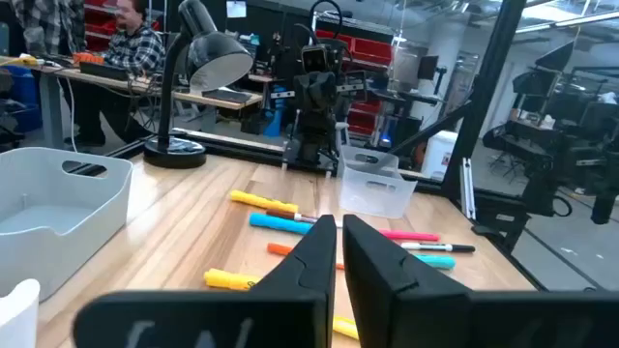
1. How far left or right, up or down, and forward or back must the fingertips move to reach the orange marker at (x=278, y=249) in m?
Left: 0.056 m / down: 0.179 m / forward: 0.263 m.
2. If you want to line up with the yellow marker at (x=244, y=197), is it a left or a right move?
Left.
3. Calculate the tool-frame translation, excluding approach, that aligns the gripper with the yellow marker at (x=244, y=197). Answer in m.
Left: 0.127 m / down: 0.160 m.
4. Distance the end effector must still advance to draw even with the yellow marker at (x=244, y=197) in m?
0.392 m.
